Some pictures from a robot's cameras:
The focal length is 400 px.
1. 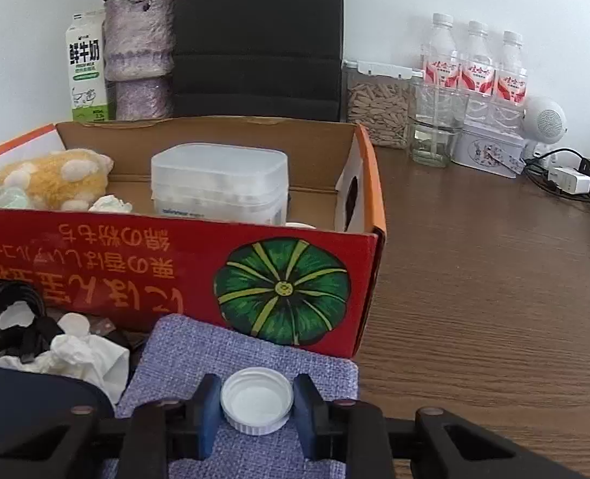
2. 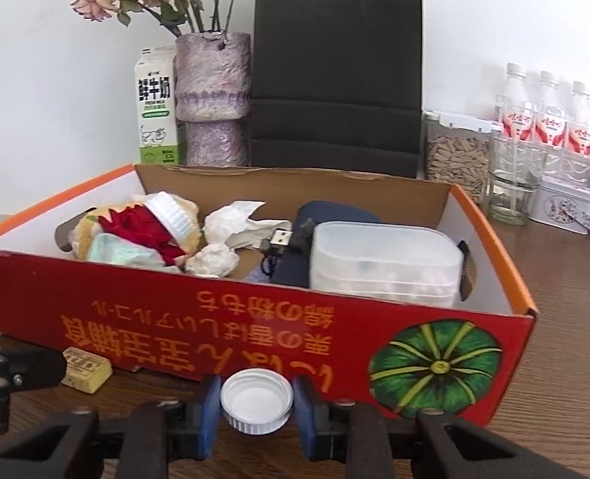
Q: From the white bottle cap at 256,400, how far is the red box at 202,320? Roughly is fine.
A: 6 centimetres.
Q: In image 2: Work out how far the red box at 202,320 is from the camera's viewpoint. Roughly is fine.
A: 17 centimetres.
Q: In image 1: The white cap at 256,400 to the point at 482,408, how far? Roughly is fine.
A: 11 centimetres.
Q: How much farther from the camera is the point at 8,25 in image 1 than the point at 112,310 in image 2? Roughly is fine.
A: 46 centimetres.
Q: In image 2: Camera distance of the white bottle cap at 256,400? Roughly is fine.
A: 12 centimetres.
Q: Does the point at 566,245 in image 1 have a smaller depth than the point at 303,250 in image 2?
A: No.
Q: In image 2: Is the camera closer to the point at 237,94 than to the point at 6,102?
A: Yes.
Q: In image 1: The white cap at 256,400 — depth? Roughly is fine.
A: 15 centimetres.
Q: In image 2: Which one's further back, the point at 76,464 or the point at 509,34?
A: The point at 509,34.
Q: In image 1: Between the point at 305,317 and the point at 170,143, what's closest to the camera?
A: The point at 305,317.
